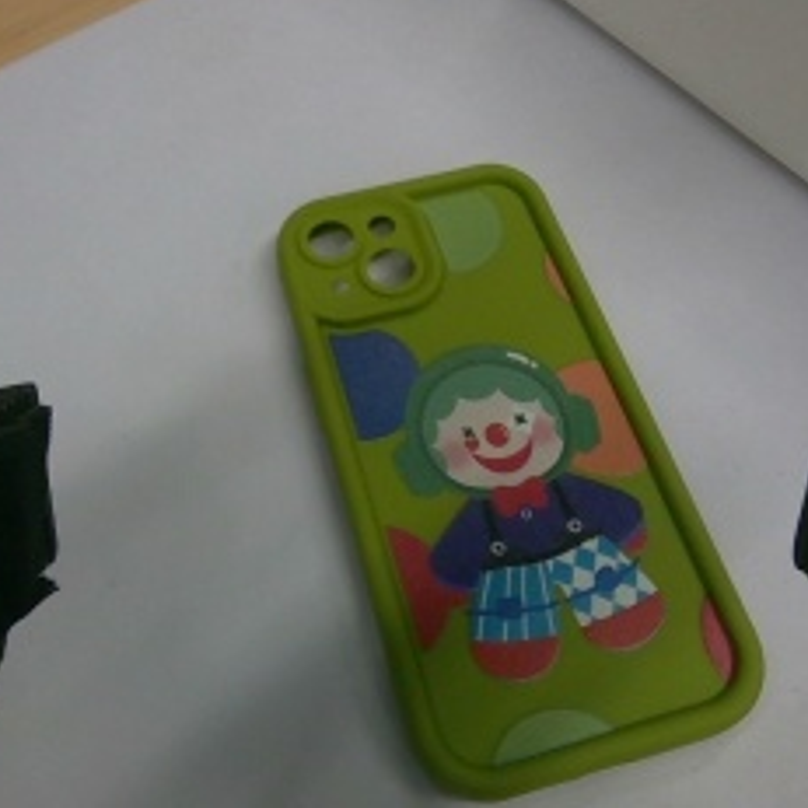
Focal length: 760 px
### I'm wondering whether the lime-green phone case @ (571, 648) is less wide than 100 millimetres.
yes

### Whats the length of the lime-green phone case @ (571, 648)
149 millimetres

